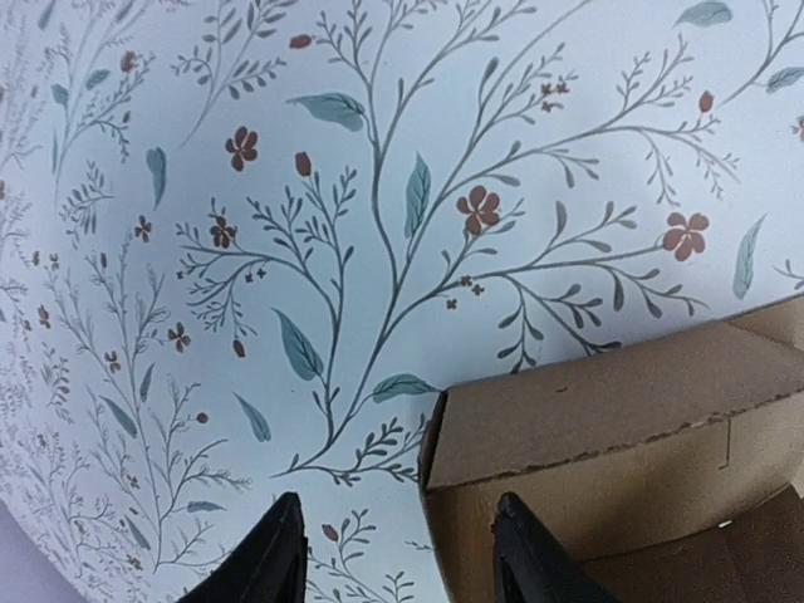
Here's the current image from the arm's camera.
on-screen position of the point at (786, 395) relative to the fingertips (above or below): above
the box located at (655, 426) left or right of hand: right
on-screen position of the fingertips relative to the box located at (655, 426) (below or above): below
